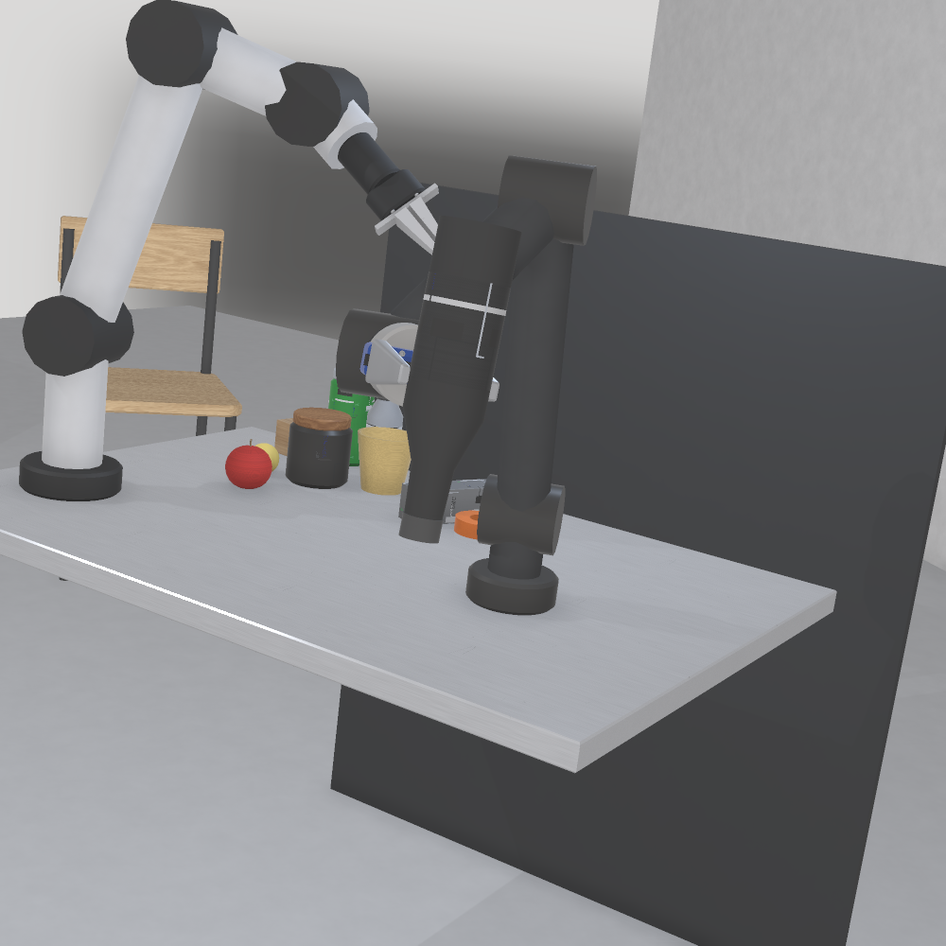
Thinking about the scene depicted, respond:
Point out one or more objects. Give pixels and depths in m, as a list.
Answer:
- bottle [453, 360]: 1.053 m
- cup [383, 460]: 2.015 m

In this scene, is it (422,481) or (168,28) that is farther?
(168,28)

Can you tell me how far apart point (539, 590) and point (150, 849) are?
3.851ft

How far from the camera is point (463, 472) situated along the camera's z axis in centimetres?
252.5

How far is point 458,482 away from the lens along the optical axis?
195.9 centimetres

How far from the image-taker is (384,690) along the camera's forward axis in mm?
1424

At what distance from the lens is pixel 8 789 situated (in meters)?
2.636

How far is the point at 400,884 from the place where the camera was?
2479 mm

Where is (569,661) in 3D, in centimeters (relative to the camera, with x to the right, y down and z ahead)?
(9.7, 18.9, 150.4)

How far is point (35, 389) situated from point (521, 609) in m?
4.489

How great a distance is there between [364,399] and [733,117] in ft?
14.186

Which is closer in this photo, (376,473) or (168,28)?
(168,28)

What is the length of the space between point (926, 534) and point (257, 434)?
994mm

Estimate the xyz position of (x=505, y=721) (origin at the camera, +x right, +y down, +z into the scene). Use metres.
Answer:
(0.029, 0.224, 1.353)

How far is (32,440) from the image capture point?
4.988 metres

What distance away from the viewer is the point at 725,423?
225.4 centimetres

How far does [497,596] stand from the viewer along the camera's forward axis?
5.300 ft

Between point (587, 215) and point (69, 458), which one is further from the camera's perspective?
point (69, 458)
